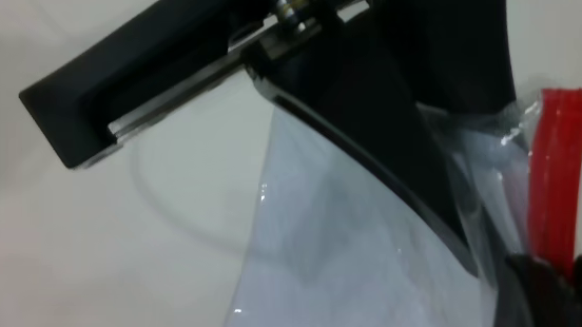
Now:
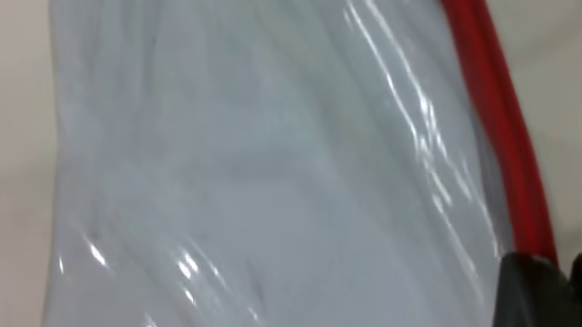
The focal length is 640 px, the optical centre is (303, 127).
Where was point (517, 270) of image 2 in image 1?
on the gripper
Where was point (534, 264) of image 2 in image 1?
on the gripper
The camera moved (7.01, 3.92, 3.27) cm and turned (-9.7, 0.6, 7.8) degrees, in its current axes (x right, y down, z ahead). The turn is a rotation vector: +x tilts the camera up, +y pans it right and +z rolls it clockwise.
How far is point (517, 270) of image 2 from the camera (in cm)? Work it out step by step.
Same point in image 1: it moves with the camera, so can't triangulate
Depth ≈ 11.6 cm
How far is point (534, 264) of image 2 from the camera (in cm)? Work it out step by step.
Same point in image 1: it moves with the camera, so can't triangulate
Depth ≈ 11.9 cm
